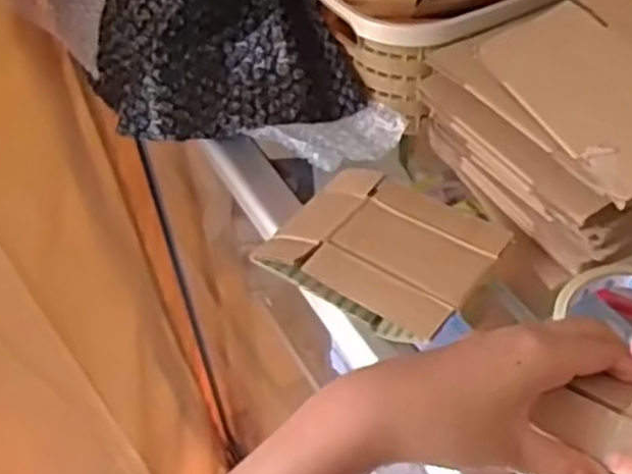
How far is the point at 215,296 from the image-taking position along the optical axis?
3.975 feet

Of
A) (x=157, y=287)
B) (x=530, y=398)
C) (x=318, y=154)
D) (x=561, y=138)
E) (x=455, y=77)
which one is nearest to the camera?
(x=530, y=398)

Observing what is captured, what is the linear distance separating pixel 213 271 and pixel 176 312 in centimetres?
8.4

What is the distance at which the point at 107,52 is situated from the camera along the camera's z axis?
26.63 inches

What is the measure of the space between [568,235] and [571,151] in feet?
0.201

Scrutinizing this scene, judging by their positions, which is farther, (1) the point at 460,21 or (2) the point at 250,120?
(2) the point at 250,120

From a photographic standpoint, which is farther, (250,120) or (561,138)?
(250,120)

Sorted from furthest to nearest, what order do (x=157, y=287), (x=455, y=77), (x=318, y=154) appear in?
(x=157, y=287) > (x=318, y=154) > (x=455, y=77)

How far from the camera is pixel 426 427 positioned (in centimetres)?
33.5

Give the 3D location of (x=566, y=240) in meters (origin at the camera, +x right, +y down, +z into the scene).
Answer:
(0.158, 0.002, 0.479)

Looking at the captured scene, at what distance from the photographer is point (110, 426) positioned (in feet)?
3.215

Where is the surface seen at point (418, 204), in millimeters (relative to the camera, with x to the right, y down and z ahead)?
(70, -21, 515)

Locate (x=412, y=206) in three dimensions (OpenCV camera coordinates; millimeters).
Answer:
(65, -20, 513)

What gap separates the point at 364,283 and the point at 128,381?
2.242ft

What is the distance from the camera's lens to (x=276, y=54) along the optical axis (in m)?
0.586

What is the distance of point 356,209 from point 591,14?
0.200 metres

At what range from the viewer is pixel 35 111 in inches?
30.19

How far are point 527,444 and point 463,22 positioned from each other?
0.304 metres

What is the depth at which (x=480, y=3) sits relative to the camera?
0.532m

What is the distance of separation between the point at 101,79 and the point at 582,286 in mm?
455

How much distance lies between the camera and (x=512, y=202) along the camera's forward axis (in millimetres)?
508

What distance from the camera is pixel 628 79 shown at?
456 millimetres

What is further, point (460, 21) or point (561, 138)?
point (460, 21)
